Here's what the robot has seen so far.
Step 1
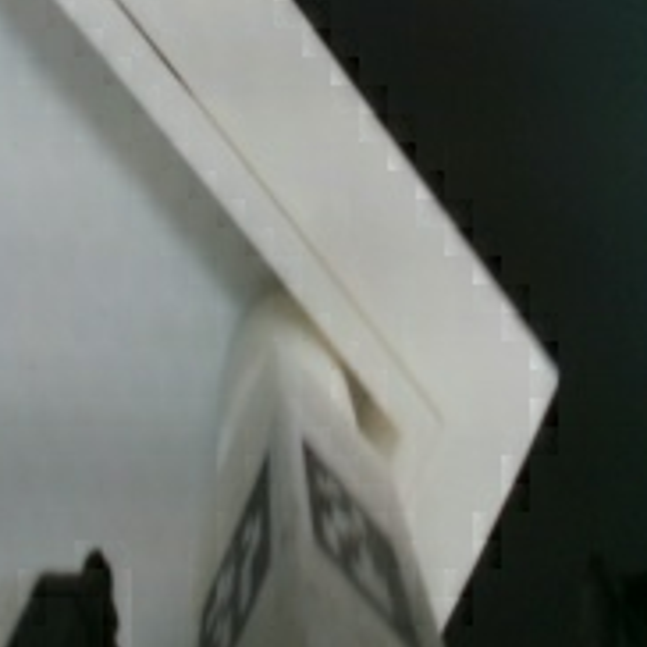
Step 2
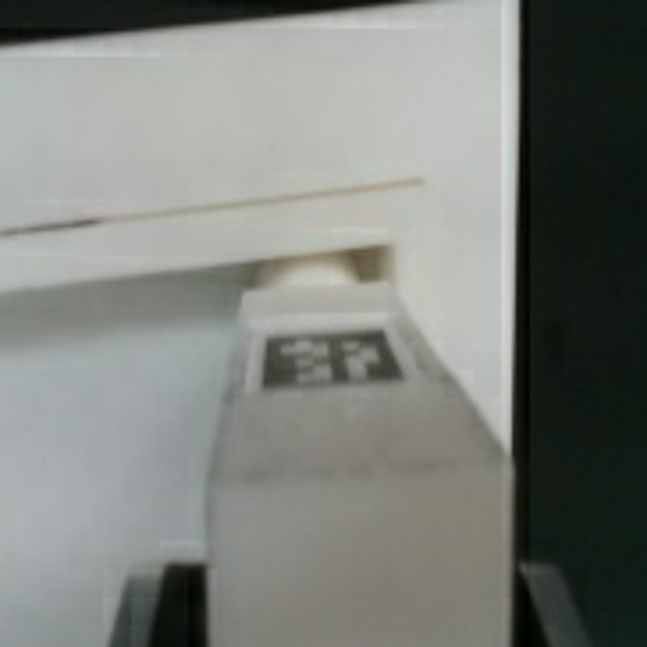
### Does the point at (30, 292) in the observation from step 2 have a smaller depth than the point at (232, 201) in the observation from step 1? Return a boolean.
false

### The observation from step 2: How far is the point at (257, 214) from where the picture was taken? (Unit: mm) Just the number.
121

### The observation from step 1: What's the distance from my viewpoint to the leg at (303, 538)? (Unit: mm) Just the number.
79

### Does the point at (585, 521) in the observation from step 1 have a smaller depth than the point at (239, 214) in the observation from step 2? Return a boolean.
false

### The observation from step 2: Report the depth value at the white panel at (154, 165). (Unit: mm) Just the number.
117

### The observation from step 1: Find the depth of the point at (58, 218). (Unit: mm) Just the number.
139

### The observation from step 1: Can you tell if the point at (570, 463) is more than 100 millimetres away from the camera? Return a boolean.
true

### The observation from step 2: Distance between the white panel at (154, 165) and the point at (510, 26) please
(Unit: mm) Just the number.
76

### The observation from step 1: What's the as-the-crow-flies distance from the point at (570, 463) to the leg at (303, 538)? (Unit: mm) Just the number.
121

